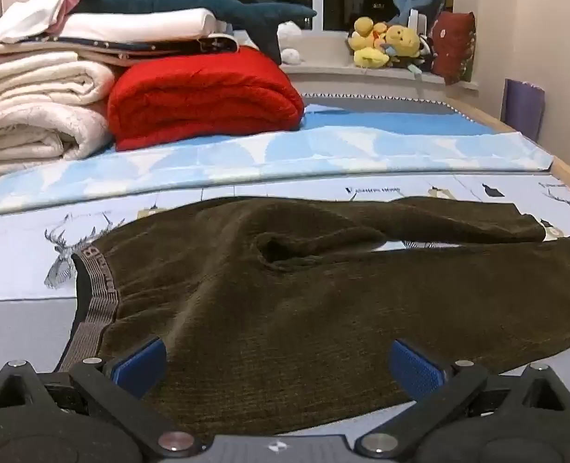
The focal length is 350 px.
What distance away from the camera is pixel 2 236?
584 mm

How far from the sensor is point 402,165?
2.696ft

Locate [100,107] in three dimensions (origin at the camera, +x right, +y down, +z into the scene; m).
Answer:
(-0.553, -0.384, 0.892)

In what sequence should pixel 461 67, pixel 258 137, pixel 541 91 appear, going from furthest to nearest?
pixel 461 67, pixel 541 91, pixel 258 137

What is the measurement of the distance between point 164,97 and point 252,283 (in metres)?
0.664

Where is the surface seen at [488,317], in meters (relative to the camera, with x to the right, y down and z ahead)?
(0.280, 0.113, 0.404)

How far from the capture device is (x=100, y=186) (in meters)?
0.737

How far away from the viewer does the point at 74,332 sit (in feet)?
1.207

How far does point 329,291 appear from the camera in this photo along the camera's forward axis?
455 mm

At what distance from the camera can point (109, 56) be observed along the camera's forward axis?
853 millimetres

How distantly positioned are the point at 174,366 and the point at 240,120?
770mm

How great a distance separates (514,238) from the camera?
540 millimetres

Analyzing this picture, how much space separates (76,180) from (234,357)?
69.7 cm

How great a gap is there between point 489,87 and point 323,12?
1.181 m

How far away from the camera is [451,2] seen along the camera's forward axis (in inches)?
60.34

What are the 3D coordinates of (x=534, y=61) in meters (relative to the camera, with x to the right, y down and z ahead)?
(1.188, -0.845, 1.182)

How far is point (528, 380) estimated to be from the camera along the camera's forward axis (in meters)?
0.074

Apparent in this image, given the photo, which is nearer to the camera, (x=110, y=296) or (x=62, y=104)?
(x=110, y=296)

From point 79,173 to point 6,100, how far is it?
42.1 cm

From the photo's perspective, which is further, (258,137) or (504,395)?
(258,137)

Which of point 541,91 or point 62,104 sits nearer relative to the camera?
point 62,104

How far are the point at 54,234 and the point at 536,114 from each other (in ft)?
5.947

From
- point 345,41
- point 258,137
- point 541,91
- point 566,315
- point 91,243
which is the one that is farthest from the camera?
point 345,41
